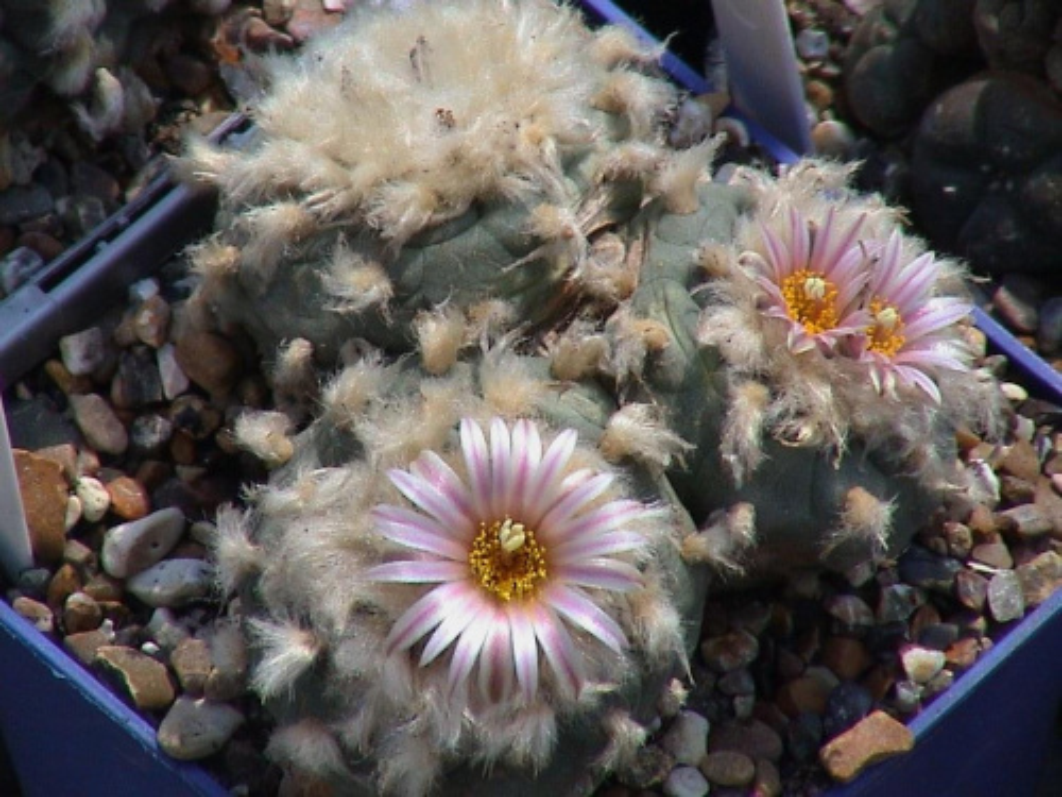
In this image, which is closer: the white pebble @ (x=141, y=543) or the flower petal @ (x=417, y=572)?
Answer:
The flower petal
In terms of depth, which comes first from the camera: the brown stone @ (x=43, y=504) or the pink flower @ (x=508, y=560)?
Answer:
The pink flower
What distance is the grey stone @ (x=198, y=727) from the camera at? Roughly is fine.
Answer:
0.22 m
